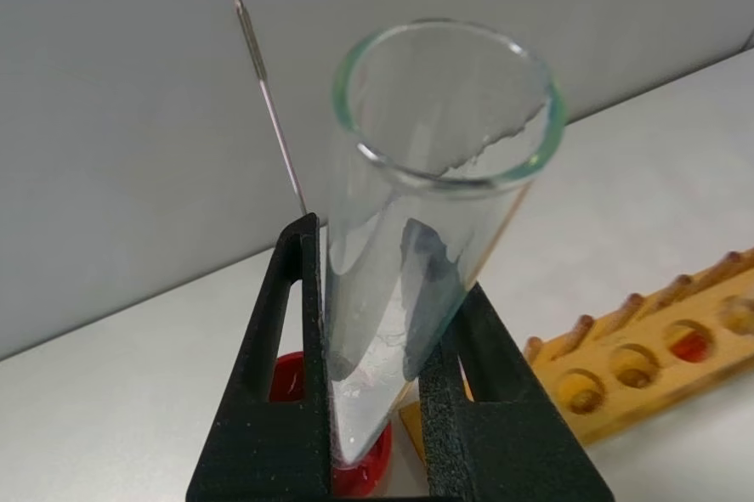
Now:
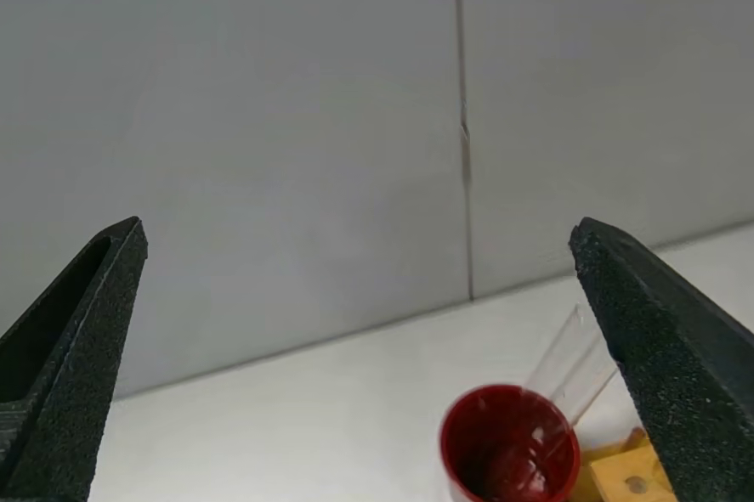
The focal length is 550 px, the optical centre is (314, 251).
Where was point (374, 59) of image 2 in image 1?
out of view
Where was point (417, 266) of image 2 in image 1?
[235, 195]
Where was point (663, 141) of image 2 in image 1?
[502, 12]
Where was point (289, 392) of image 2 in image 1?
[105, 365]
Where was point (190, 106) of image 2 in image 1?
out of view
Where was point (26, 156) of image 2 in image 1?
out of view
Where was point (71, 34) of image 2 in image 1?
out of view
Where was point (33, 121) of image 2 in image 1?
out of view
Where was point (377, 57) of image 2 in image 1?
out of view
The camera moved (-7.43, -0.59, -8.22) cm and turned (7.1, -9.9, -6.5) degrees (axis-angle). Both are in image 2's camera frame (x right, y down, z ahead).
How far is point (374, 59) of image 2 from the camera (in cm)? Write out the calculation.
Match in image 1: out of view, so can't triangulate
Depth by eye ~ 31.6 cm
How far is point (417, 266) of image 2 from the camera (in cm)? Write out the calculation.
Match in image 1: (235, 195)
Lens distortion: small
Corrected for the turn = (235, 195) rotated by (-7.1, 9.9, 6.5) degrees = (334, 260)
Parallax in x = 334 - 417 = -83 px
Pixels from centre = 334 - 314 = 20 px
Depth = (focal length * move right - pixels from centre * move ahead) / parallax = (550 * (-7.43) - 20 * (-8.22)) / (-83) = (-4086.5 - (-164.4)) / (-83) = -3922.1 / (-83) = 47.3 cm
